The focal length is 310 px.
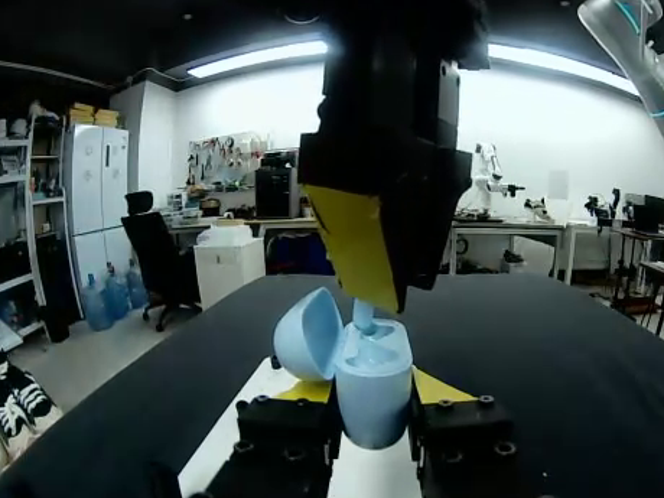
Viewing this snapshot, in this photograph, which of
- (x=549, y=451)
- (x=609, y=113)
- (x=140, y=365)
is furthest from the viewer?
(x=609, y=113)

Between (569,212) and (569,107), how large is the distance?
131.0cm

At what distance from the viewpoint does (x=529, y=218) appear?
7.011 feet

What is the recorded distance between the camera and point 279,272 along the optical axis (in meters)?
2.785

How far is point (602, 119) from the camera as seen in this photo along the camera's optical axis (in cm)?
216.6

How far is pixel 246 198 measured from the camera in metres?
3.259

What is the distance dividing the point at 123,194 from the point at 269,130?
1.830 m

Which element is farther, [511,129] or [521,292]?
[511,129]

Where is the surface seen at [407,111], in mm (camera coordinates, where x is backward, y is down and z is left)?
(-65, -32, -17)

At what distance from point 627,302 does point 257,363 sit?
298.2cm

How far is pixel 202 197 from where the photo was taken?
336.7cm

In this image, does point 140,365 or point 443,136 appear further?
point 140,365

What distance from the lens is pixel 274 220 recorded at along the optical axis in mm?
2682

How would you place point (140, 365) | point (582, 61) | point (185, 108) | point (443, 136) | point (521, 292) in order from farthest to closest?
point (185, 108)
point (582, 61)
point (521, 292)
point (140, 365)
point (443, 136)

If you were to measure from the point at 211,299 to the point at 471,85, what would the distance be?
3130mm

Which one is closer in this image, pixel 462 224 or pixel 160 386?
pixel 160 386

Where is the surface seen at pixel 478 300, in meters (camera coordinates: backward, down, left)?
(-0.467, 0.088, -0.245)

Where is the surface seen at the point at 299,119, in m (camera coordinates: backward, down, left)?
(-3.041, -1.378, 0.380)

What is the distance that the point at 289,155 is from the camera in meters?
2.754

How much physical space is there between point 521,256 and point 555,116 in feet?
5.208

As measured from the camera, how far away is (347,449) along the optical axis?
17.6 cm

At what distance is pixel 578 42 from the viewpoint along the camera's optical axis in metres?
1.743

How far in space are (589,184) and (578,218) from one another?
0.441 m
